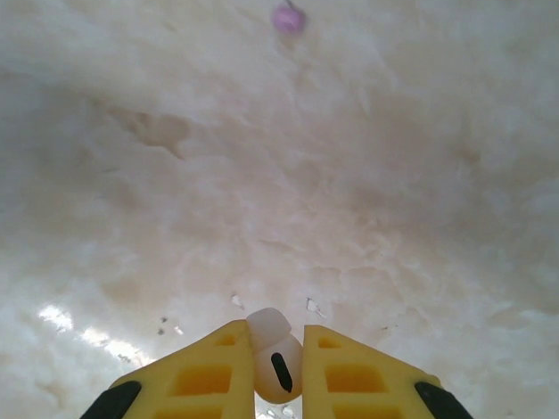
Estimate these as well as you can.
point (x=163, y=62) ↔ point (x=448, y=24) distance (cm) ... 20.8
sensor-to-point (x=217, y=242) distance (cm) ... 24.2
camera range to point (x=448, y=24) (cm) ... 25.5
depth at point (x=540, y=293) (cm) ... 24.2
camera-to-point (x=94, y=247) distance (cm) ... 24.1
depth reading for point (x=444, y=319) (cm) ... 24.0
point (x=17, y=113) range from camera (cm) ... 24.7
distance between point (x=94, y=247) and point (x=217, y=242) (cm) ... 8.5
